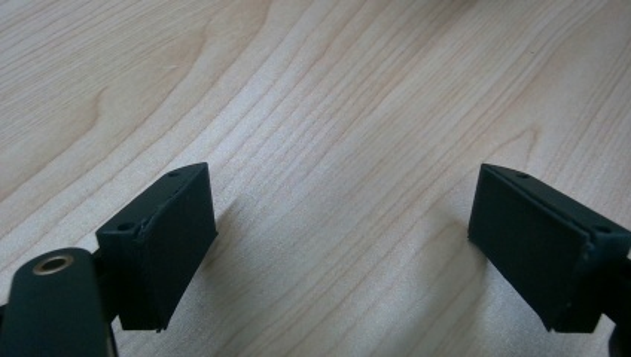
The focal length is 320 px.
- So how much further back is the surface at (435, 210) than the surface at (179, 286), then, in metres? A rough figure will do. Just the number.
= 0.03
- If you stretched a string from the surface at (505, 119) straight to the surface at (415, 91), how long would it be, in metres? A rough figure will do. Just the number.
= 0.03
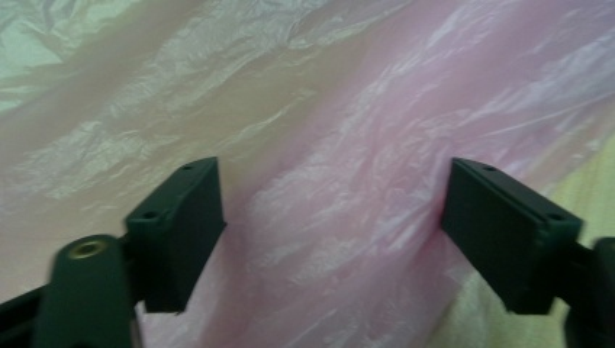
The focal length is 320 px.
- If you stretched a string from the surface at (290, 255) straight to the surface at (279, 18), how long would it be, in metres? A rough figure will do. Just the number.
= 0.11
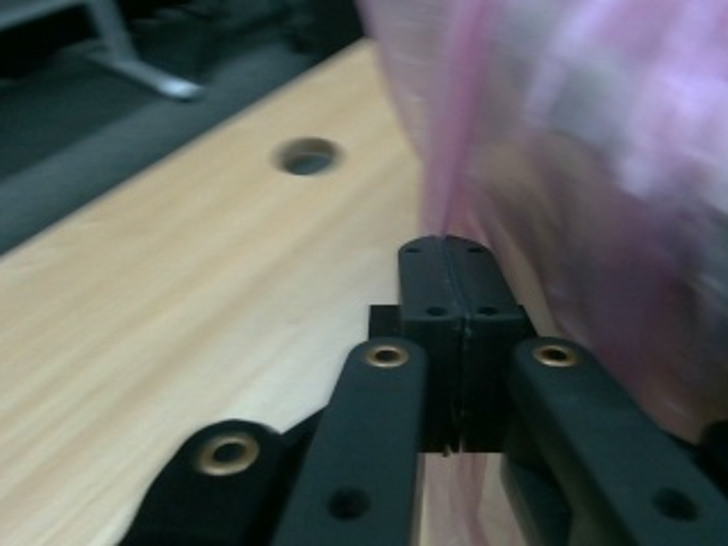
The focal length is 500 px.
- If you stretched a string from the surface at (290, 360) straight to the surface at (367, 262), how long would it be, in metres? A rough figure will do. Just the number.
= 0.08
